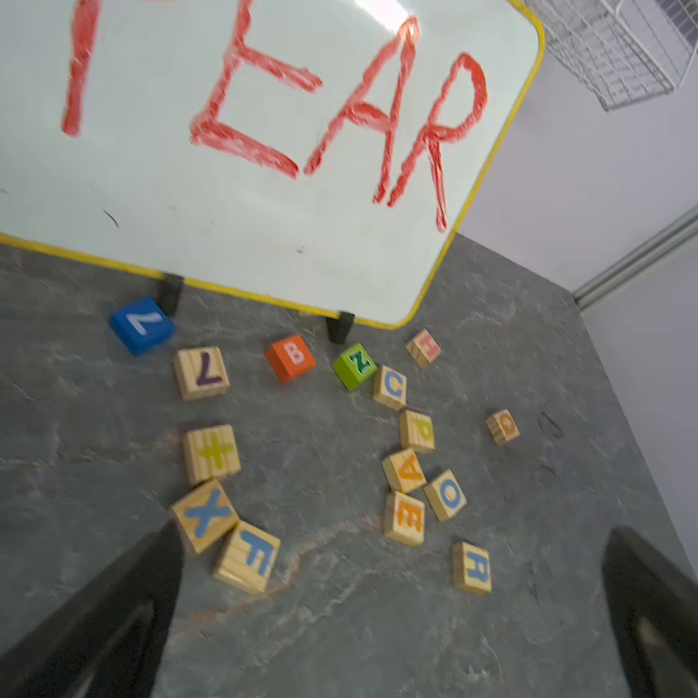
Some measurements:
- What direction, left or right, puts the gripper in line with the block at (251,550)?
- left
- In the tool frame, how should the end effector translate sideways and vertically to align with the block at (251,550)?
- left by 77 mm and down by 156 mm
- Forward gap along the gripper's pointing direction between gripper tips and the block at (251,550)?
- 114 mm
